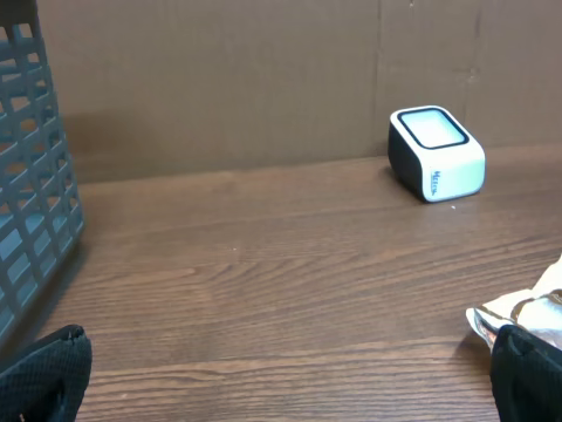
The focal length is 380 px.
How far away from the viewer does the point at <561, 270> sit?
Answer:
34.1 cm
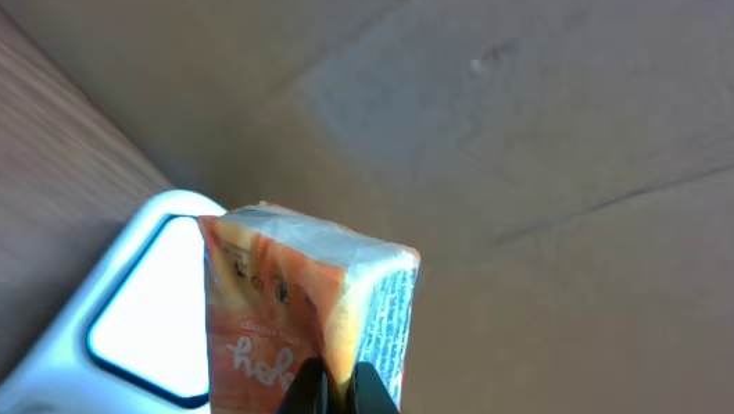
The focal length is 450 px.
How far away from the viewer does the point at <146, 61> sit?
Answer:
27.1 cm
